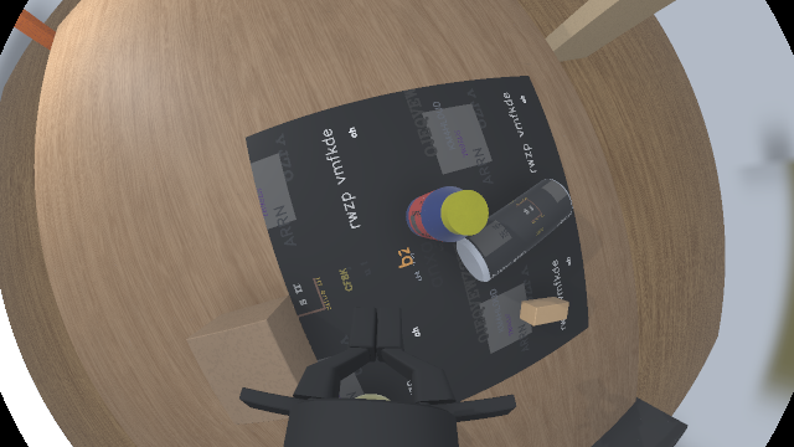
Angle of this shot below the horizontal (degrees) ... 81
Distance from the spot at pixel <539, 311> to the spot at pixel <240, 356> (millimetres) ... 304
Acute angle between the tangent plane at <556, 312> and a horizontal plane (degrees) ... 1
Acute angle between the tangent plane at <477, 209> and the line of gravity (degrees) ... 90
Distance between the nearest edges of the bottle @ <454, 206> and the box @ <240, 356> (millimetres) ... 143
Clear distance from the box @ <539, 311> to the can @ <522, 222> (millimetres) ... 66
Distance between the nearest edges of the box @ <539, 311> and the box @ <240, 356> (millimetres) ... 241
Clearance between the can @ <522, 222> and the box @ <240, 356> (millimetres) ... 178
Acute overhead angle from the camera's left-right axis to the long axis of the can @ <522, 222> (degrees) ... 30
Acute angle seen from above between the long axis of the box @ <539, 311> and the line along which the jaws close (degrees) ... 2
